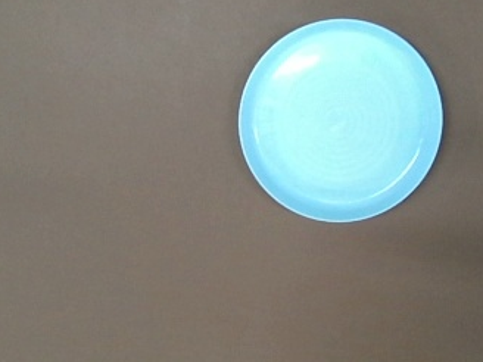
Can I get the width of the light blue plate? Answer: ~18.6 cm
